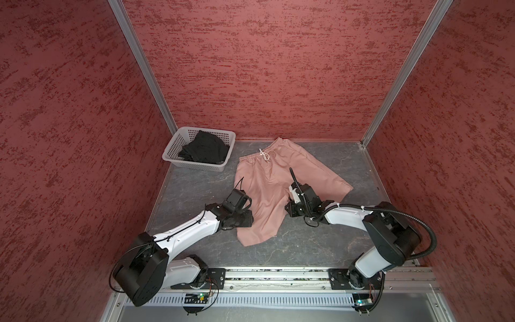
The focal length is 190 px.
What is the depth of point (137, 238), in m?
0.437
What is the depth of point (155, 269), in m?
0.407
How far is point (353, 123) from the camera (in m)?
1.168
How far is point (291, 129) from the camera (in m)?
1.192
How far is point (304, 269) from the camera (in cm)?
78.5
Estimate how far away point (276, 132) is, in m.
1.225
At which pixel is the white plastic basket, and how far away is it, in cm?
(172, 152), 108.1 cm
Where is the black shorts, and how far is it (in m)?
(200, 149), 1.080 m
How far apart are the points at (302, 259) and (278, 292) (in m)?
0.153
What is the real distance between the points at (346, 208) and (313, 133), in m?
0.705
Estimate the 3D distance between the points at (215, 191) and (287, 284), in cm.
53.3
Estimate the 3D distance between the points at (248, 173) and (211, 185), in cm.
20.4
